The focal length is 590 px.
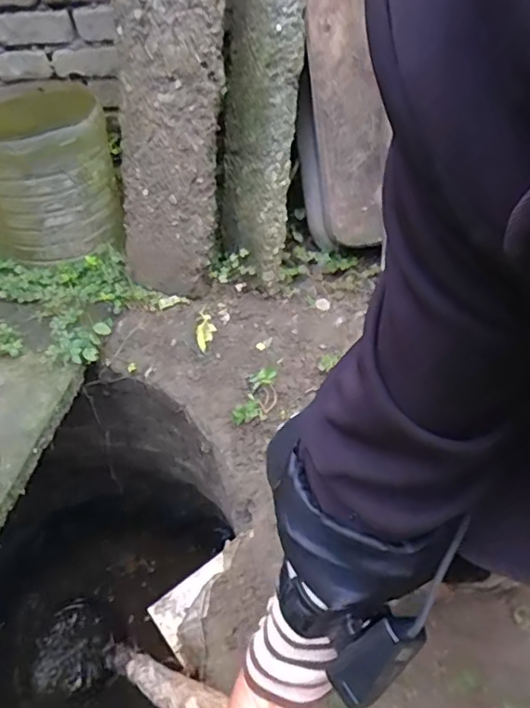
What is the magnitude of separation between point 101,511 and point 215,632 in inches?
37.50

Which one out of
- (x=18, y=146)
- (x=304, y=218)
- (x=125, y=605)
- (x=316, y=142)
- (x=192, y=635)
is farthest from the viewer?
(x=125, y=605)

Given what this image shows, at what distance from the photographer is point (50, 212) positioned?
1008mm

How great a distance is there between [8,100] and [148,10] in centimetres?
30.1

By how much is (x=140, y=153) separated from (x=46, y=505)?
792 millimetres

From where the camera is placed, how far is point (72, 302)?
1052mm

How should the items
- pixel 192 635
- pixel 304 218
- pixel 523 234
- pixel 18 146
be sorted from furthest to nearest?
pixel 304 218 → pixel 18 146 → pixel 192 635 → pixel 523 234

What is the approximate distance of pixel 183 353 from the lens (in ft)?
3.42

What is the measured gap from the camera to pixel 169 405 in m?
1.03

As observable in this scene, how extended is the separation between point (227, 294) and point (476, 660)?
0.70 meters

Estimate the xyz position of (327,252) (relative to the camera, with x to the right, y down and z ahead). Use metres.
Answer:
(0.119, -0.192, 1.126)

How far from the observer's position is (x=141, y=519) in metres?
1.60

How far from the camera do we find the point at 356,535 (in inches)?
13.14

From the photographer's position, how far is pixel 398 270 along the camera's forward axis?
252 millimetres

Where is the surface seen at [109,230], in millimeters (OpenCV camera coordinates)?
(-289, -229, 1103)

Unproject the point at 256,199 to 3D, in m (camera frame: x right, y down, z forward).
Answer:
(-0.015, -0.271, 1.045)

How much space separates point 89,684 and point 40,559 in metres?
0.32

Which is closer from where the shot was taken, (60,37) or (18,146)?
(18,146)

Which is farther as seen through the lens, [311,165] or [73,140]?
[311,165]

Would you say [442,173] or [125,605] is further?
[125,605]

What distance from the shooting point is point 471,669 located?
2.119ft

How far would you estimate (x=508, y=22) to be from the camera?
151mm

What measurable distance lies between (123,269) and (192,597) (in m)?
0.62
